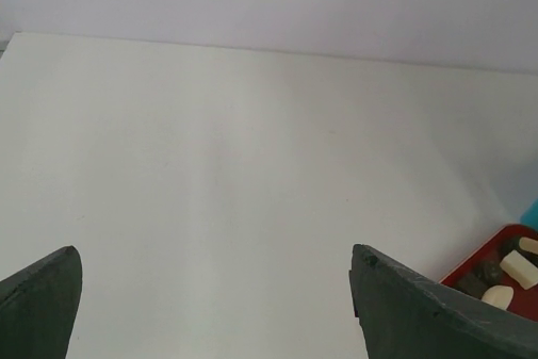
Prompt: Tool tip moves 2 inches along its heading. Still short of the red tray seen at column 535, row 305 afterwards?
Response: Yes.

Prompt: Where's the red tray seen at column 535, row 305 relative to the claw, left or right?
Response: Right.

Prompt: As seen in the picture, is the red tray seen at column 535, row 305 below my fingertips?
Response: Yes.

